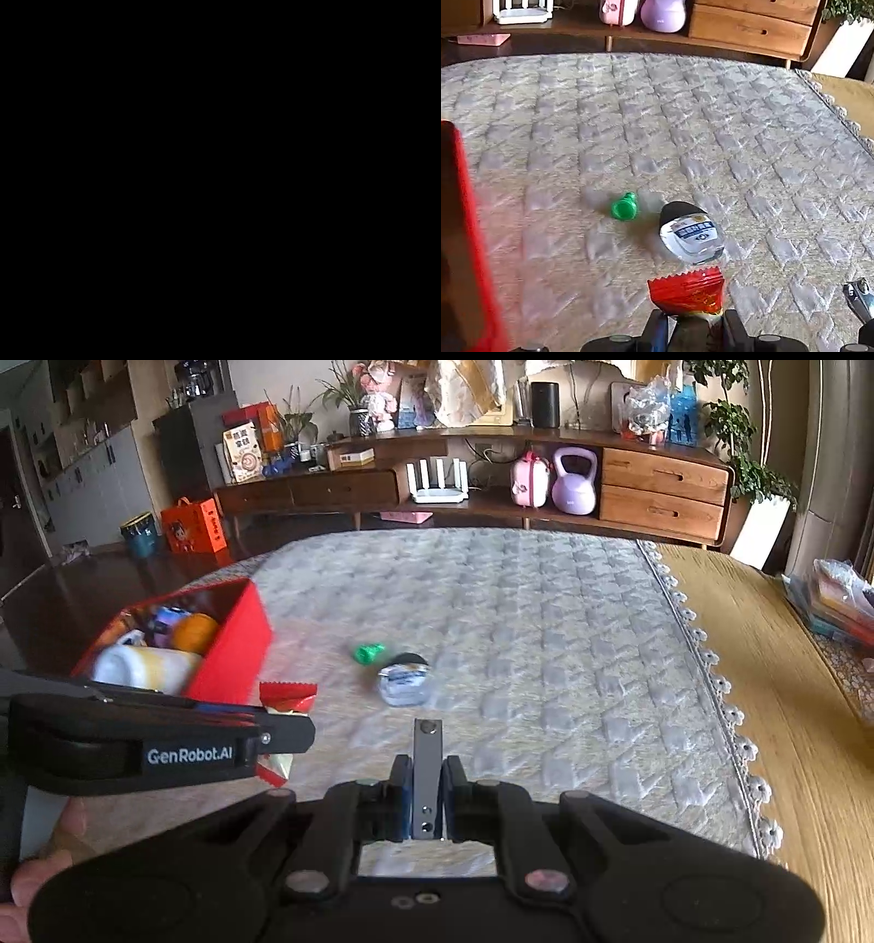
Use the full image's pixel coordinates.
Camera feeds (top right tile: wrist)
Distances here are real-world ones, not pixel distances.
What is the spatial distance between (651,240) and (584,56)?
29.9cm

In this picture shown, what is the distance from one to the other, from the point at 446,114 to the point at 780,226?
33.1 cm

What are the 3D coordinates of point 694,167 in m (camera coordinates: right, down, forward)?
(0.032, -0.008, 0.345)

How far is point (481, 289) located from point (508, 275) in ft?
0.278

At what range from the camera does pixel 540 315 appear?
217mm

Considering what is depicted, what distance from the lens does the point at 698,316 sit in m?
0.141

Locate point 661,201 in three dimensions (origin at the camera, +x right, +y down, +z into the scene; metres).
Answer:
(0.003, 0.019, 0.306)

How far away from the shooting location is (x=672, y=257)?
0.264 metres

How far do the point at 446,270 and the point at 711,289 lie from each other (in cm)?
17.8

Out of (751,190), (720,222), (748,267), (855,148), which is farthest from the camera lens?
(855,148)

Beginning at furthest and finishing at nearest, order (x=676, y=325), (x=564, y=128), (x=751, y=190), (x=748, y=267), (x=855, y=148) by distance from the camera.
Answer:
(x=855, y=148), (x=564, y=128), (x=751, y=190), (x=748, y=267), (x=676, y=325)

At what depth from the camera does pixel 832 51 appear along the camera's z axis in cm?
159.1

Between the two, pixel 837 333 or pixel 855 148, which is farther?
pixel 855 148

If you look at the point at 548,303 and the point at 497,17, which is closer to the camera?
the point at 548,303

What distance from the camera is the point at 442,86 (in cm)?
39.5

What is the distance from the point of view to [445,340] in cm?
19.1

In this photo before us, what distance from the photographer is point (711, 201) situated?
0.311m

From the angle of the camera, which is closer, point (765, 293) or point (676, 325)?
point (676, 325)

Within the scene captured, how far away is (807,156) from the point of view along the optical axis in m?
0.385

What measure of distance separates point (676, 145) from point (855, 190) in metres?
0.179

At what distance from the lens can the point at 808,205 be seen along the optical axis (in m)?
0.325

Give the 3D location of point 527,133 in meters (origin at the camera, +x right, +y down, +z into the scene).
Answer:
(-0.120, -0.041, 0.357)

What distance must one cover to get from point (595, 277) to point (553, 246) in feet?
0.126
